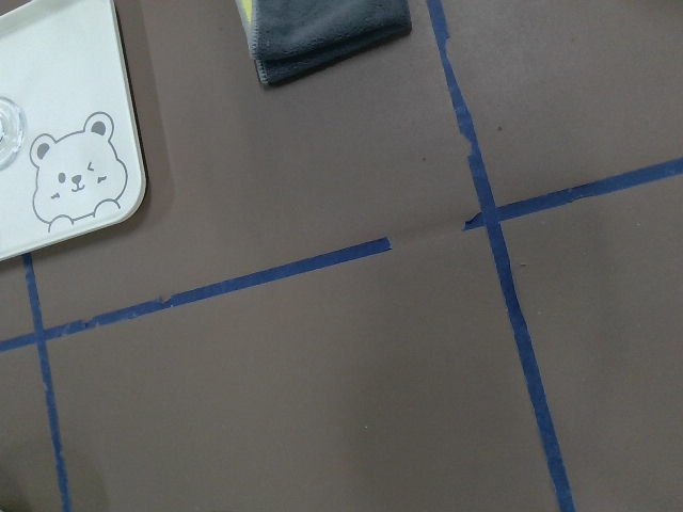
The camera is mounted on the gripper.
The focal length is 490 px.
1. Is the surface at x=599, y=95 located more distant from the camera compared to the surface at x=221, y=114?
a: Yes
b: No
b
2. What distance separates the surface at x=25, y=433 from the camera?
a: 44 centimeters
b: 78 centimeters
a
3. What's the distance from my viewpoint to the surface at x=195, y=304?
a: 80 centimeters
b: 40 centimeters
b
4. the depth at the surface at x=138, y=185?
a: 9 centimeters
b: 41 centimeters
c: 4 centimeters
d: 20 centimeters
b
5. Need depth of the surface at x=225, y=350 from the camera.
a: 81 centimeters
b: 39 centimeters
c: 118 centimeters
d: 56 centimeters
b
6. Based on this photo, what's the distance between the surface at x=221, y=114 and the surface at x=599, y=95?
a: 28 centimeters
b: 59 centimeters
c: 13 centimeters
d: 125 centimeters
a
7. Checking: how far is the surface at x=480, y=207 from my camera right now?
a: 9 centimeters
b: 17 centimeters
c: 34 centimeters
c
